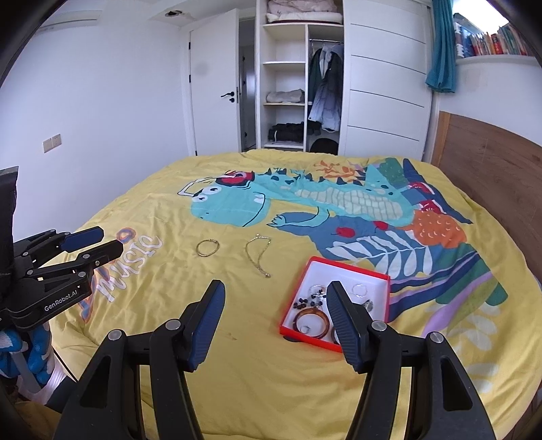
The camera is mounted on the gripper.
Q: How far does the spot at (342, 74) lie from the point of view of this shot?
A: 120.4 cm
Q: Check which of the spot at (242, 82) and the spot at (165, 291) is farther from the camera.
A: the spot at (242, 82)
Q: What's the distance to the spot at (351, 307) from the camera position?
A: 9.0 cm
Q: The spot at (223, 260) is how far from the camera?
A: 55.2 cm
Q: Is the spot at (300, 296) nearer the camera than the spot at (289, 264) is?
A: yes
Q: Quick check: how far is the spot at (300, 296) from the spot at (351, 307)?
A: 38.2 cm
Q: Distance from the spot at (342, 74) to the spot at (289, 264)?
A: 152.5 cm
